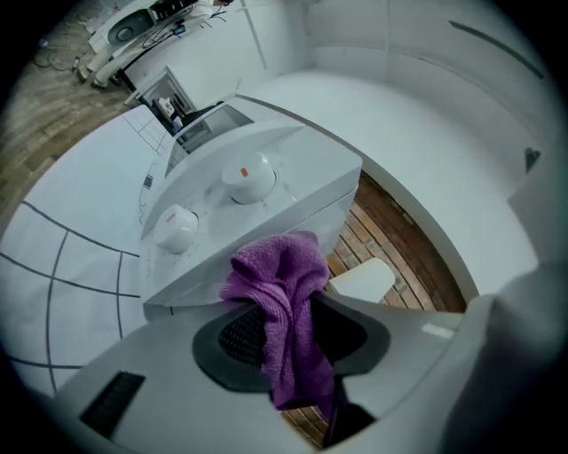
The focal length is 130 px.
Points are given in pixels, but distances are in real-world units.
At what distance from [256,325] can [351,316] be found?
5.9 centimetres

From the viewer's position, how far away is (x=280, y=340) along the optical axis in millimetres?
74

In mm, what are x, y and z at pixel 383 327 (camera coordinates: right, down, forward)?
(41, 42, 40)

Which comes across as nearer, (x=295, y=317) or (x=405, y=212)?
(x=295, y=317)

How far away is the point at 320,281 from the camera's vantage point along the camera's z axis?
3.58 inches

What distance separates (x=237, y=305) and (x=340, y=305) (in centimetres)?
6.0

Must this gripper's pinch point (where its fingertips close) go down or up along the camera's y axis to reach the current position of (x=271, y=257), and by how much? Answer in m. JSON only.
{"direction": "up", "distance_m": 0.032}

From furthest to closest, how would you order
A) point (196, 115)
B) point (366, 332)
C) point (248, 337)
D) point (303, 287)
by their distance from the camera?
point (196, 115)
point (303, 287)
point (248, 337)
point (366, 332)

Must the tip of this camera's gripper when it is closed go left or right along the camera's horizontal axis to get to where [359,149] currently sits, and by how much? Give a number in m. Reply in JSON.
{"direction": "right", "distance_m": 0.349}

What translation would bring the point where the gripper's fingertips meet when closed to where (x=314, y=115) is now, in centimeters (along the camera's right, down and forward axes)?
(18.9, -81.9, 65.3)

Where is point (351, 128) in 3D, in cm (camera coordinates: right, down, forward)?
(37.9, -57.5, 63.6)

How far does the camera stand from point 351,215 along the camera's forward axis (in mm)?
578

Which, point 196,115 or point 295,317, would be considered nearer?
point 295,317

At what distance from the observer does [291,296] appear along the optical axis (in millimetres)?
87

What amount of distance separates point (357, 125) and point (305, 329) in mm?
972

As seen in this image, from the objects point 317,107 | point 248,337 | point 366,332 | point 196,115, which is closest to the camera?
point 366,332

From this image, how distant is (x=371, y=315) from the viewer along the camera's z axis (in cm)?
5.2

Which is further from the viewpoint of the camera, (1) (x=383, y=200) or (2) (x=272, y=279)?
(1) (x=383, y=200)

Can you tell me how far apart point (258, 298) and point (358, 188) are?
71.1 cm

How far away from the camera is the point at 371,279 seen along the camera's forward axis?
33.6 cm

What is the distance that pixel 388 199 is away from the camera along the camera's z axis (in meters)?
0.56

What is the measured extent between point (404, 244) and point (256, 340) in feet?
2.18

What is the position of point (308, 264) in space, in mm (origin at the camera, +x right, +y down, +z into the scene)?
(15, 26, 89)

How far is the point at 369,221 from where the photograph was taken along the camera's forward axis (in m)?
0.55

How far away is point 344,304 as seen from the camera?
68mm

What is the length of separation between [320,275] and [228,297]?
0.07m

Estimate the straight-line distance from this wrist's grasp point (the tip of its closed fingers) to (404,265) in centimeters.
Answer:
59.5
